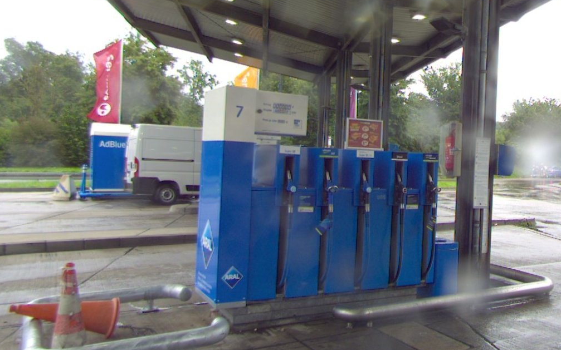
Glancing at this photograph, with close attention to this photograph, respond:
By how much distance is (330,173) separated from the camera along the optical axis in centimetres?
512

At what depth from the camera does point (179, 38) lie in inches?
950

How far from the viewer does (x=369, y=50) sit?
11.8m

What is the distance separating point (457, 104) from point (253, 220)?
9.18 feet

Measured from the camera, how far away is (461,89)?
19.9 ft

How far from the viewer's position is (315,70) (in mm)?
23366

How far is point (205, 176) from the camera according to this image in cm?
499

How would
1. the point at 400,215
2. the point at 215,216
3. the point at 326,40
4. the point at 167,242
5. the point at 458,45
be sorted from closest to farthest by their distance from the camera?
the point at 215,216 → the point at 400,215 → the point at 458,45 → the point at 167,242 → the point at 326,40

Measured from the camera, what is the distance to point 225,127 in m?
4.71

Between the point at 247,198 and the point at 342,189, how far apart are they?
3.08 ft

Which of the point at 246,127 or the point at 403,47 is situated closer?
the point at 246,127

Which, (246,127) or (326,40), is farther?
(326,40)

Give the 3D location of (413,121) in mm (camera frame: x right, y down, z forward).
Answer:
(14440, -5586, 58345)

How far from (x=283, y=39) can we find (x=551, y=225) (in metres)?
11.5

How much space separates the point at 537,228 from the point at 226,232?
884 cm

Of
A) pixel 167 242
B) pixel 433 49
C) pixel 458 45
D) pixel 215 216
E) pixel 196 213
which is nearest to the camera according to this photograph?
pixel 215 216

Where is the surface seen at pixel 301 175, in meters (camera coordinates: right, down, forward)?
(0.21, 0.00, 5.31)

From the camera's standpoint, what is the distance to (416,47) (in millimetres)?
18771

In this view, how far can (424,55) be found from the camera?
2154 centimetres

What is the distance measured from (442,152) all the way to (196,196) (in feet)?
9.57

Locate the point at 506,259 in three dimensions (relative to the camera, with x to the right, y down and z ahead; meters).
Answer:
(3.35, 1.22, 7.78)

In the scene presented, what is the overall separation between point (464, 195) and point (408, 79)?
50713 mm

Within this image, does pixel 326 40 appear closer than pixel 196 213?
No
